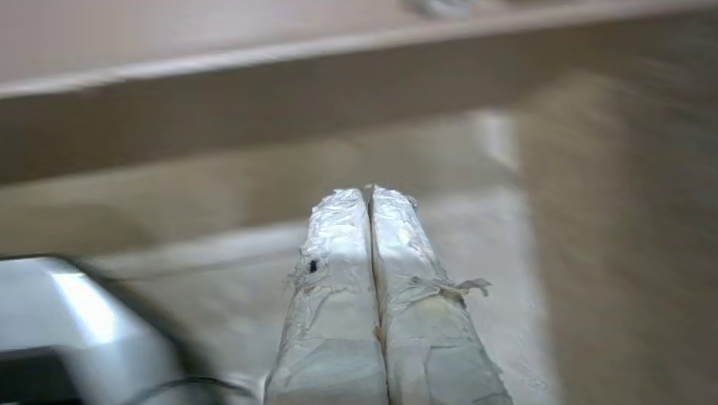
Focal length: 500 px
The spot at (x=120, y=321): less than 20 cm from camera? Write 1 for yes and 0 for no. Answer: 0
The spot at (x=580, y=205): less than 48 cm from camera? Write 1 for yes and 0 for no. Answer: 0
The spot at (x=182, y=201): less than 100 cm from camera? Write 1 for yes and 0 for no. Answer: 1
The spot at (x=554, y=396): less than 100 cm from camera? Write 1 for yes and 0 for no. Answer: 1
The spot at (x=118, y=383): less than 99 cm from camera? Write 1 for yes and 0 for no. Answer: 1
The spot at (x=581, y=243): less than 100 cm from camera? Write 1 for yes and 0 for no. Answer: 1
